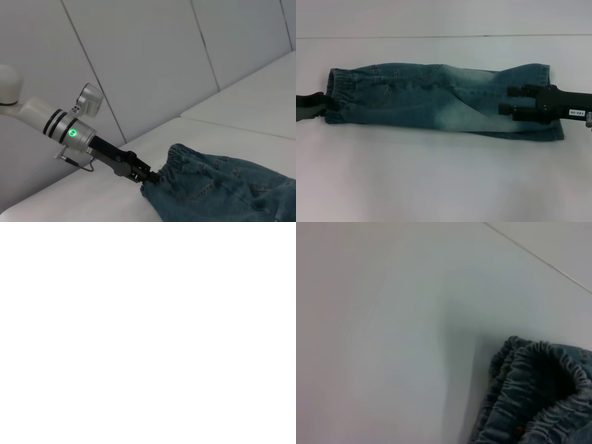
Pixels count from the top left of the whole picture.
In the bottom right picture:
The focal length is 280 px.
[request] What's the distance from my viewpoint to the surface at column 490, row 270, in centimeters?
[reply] about 28.0 cm
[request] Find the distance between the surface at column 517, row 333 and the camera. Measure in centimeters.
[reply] about 26.4 cm
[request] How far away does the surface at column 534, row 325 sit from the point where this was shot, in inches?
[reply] about 11.1 in
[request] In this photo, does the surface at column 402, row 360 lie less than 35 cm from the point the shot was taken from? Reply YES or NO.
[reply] YES
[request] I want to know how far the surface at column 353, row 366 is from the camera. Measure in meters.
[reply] about 0.175 m
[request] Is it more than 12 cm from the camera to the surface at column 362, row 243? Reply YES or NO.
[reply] YES
